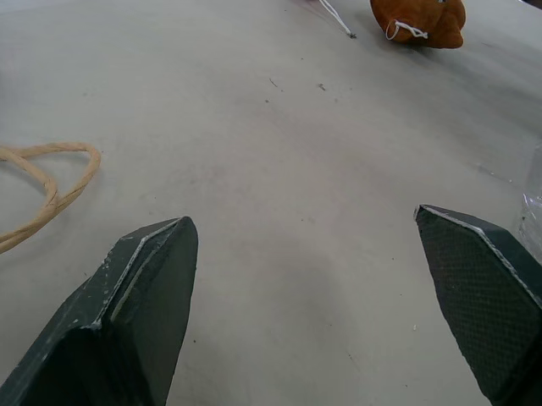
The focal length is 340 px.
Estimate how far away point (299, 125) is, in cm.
19.9
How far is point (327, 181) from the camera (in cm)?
17.4
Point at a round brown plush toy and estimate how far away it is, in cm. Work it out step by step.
Position in the image: (428, 23)
Endpoints: (378, 24), (463, 24)
Span in pixels = 463 − 378 = 85 px
Physical span ≈ 7.4 cm
Depth = focal length × physical span / span in pixels = 340 × 7.4 / 85 = 29.6 cm
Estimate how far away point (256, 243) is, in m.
0.139
